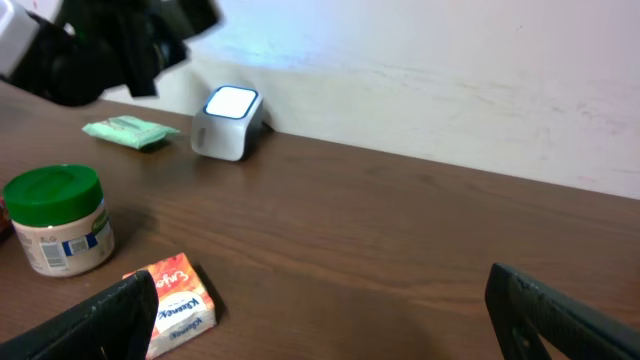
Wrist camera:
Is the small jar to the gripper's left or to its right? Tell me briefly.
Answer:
The lateral correction needed for the small jar is to the left.
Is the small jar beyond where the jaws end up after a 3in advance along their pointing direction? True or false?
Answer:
True
